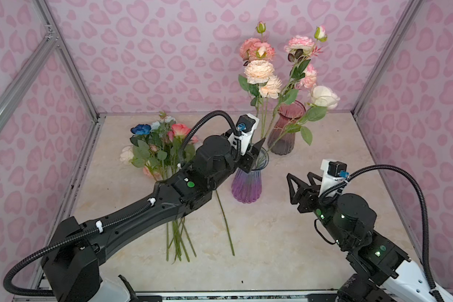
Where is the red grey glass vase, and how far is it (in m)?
(281, 141), 1.040 m
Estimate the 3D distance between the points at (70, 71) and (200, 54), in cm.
50.5
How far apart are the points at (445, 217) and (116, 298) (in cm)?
94.0
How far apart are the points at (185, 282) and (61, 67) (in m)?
0.87
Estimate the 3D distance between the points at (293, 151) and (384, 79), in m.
0.45
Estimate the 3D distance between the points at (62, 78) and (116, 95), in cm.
22.4
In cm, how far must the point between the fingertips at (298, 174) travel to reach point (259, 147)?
16.9
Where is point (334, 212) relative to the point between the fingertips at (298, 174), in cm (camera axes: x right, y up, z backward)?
2.1, -5.6, 16.8
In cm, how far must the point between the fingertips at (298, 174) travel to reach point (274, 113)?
18.0
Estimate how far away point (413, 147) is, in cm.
94.3
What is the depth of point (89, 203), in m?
0.96
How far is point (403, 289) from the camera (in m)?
0.49
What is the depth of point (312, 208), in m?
0.66
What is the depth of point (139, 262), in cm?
83.9
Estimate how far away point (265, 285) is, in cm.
79.7
